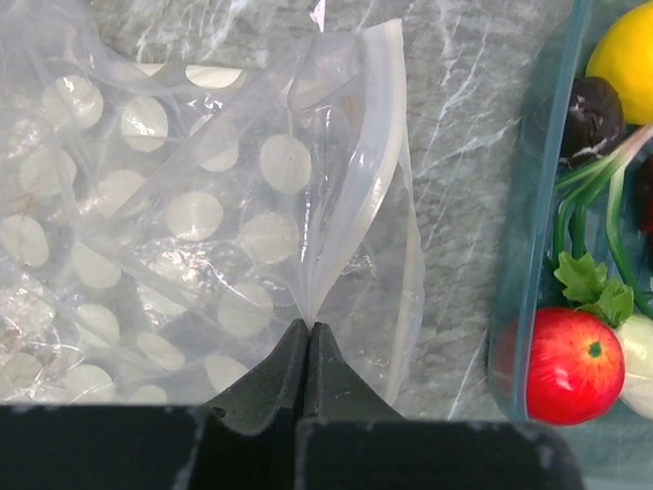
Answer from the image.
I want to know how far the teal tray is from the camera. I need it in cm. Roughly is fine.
40 cm
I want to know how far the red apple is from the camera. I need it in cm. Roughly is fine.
27 cm
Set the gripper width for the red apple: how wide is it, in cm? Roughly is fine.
6 cm
